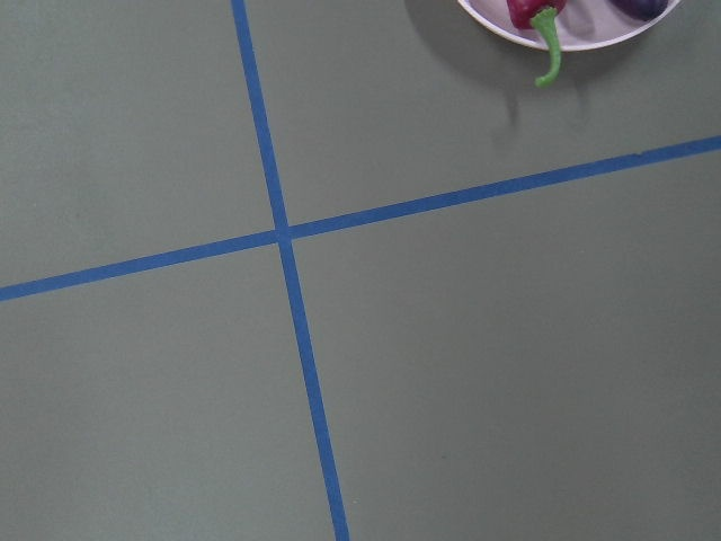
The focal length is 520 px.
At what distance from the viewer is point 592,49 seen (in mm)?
387

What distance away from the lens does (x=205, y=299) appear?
0.39m

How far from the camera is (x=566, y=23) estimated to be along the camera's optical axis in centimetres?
38.2

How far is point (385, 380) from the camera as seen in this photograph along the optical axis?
0.39 m

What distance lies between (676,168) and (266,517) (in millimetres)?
396

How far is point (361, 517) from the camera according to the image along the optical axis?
383 millimetres

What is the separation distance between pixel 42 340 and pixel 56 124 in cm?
16.6

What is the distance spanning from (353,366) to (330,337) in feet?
0.09

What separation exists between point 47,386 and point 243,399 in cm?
15.1

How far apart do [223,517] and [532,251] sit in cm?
30.1

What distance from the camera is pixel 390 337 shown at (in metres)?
0.39

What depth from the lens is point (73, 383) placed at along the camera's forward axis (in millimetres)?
395

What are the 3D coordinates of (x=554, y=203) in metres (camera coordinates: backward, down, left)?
(-0.385, -0.051, -0.143)

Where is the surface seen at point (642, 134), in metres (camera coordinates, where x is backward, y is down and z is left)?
(-0.383, -0.101, -0.207)

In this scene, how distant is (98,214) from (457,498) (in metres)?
0.34

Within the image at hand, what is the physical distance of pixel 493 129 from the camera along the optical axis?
38.8 cm

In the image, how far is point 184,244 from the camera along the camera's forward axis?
0.40 meters

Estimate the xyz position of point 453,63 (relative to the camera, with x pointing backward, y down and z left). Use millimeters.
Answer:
(-391, -156, -69)
